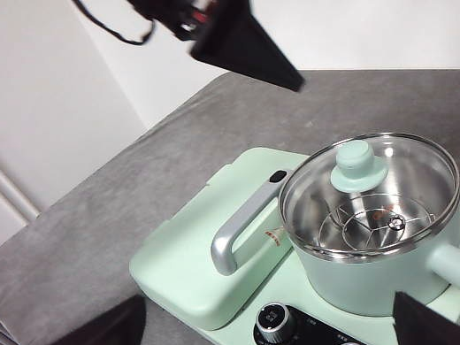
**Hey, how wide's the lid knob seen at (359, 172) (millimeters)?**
About 43 mm.

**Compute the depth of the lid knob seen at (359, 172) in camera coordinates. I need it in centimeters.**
About 32.8 cm.

